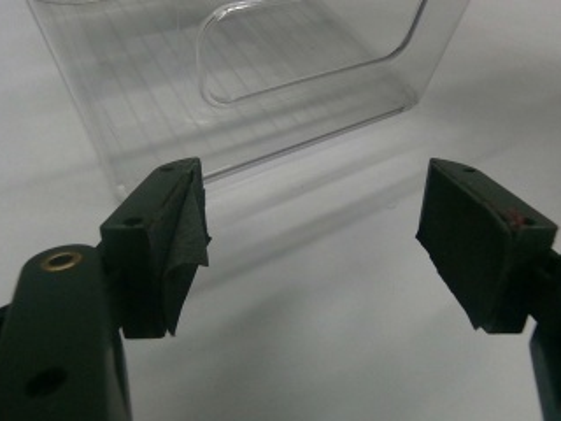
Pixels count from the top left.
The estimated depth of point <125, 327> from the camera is 3.1 in.
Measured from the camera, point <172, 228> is 3.3 in away.
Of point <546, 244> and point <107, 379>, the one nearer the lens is point <107, 379>.
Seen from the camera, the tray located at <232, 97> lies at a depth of 7.3 in.
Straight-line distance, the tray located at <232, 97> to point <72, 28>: 3.7 in.
